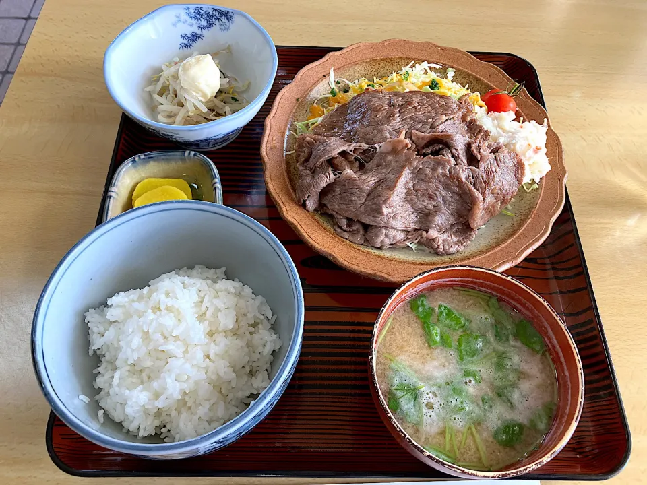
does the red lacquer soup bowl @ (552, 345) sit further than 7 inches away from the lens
Yes
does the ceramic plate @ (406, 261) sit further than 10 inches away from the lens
Yes
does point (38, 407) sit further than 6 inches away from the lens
Yes
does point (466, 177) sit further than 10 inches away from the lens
Yes
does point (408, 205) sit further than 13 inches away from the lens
Yes
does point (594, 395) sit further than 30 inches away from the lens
No
